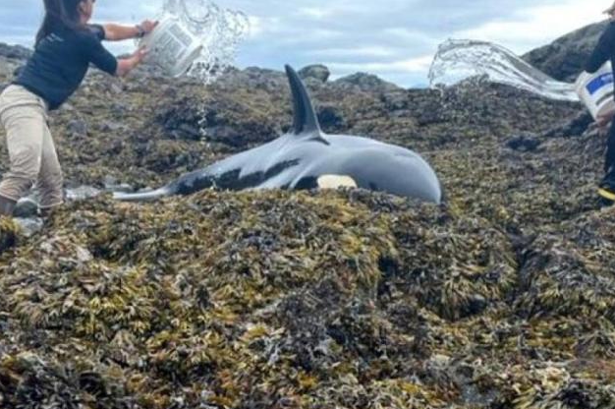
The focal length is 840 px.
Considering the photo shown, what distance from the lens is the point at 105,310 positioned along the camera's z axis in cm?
437

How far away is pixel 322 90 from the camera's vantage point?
73.9ft

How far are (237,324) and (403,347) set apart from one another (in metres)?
0.88

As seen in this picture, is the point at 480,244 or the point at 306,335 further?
the point at 480,244

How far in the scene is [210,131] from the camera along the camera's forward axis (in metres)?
15.4

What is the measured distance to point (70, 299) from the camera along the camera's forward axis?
14.4ft

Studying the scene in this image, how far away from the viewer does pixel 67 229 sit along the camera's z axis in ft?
20.3

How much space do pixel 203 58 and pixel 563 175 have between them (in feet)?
16.1

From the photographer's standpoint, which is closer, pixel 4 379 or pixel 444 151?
pixel 4 379

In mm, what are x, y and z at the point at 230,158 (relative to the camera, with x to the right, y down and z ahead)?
(-1040, -615, 11372)

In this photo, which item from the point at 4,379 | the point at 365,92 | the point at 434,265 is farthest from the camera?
the point at 365,92

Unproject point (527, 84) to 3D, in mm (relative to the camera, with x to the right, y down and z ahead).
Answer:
(4022, -2202, 15561)

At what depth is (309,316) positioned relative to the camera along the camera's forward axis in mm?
4465

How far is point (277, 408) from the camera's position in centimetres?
331

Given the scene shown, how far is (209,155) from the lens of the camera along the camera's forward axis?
45.0 feet

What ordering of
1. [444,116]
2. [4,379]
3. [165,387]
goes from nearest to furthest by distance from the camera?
[4,379]
[165,387]
[444,116]

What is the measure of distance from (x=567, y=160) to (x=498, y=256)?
5.29 metres

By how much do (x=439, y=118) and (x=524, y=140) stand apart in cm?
308

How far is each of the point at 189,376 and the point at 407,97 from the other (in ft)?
48.1

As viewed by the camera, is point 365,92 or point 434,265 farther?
point 365,92

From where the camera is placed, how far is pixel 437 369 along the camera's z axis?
13.4 feet

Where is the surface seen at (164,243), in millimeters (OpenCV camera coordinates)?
(-991, 269, 5823)

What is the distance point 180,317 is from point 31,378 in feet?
4.63
